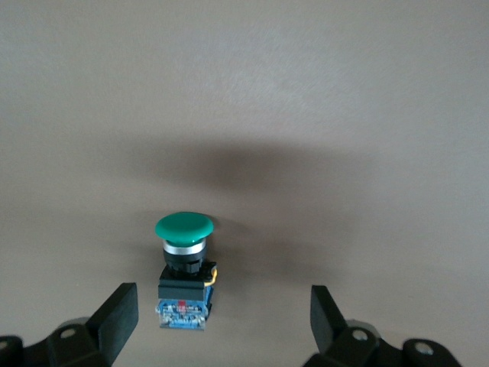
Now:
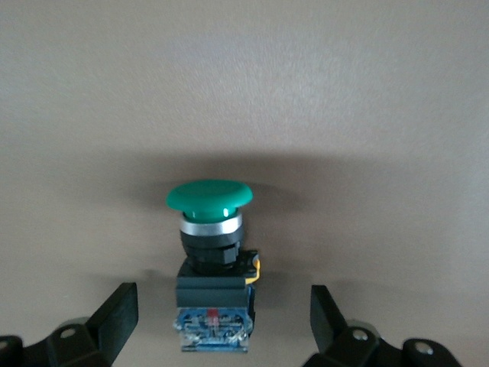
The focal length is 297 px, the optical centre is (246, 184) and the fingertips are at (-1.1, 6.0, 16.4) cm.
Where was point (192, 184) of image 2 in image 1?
[173, 217]
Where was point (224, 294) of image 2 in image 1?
[190, 292]
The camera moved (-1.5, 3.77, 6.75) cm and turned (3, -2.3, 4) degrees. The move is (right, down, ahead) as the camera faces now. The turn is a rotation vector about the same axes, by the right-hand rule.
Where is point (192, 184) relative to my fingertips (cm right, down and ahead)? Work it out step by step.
Same point in image 1: (173, 217)
Lens distortion: small
Without the rotation = (173, 217) rotated by (-3, 2.3, -4) degrees = (188, 237)
Shift in y = 237 - 184 = 53 px
Pixels from centre = 237 - 184 = 53 px
Depth = (focal length * move down - pixels from centre * move ahead) / shift = (297 * 3.77 - 53 * 6.75) / 53 = (1119.69 - 357.75) / 53 = 761.94 / 53 = 14.4 cm
Right of the camera = (x - centre x) * depth / focal length = (192 - 246) * 14.4 / 297 = -2.6 cm
Down from the camera = (y - centre y) * depth / focal length = (184 - 184) * 14.4 / 297 = 0.0 cm
Offset = (right, down, depth) - fingertips = (-2.6, 0.0, 14.4) - (-1.1, 6.0, 16.4) = (-1.5, -6.0, -2.0) cm
Between the fingers? no
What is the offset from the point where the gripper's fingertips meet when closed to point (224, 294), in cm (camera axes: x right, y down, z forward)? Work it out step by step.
Same point in image 1: (190, 292)
Lens distortion: small
Without the rotation = (190, 292) rotated by (-3, 2.3, -4) degrees = (210, 313)
Shift in y = 313 - 294 = 19 px
Pixels from centre = 313 - 184 = 129 px
Depth = (focal length * move down - pixels from centre * move ahead) / shift = (297 * 3.77 - 129 * 6.75) / 19 = (1119.69 - 870.75) / 19 = 248.94 / 19 = 13.1 cm
Right of the camera = (x - centre x) * depth / focal length = (224 - 246) * 13.1 / 297 = -1.0 cm
Down from the camera = (y - centre y) * depth / focal length = (294 - 184) * 13.1 / 297 = 4.9 cm
Offset = (right, down, depth) - fingertips = (-1.0, 4.9, 13.1) - (-1.1, 6.0, 16.4) = (0.1, -1.1, -3.3) cm
Between the fingers? maybe
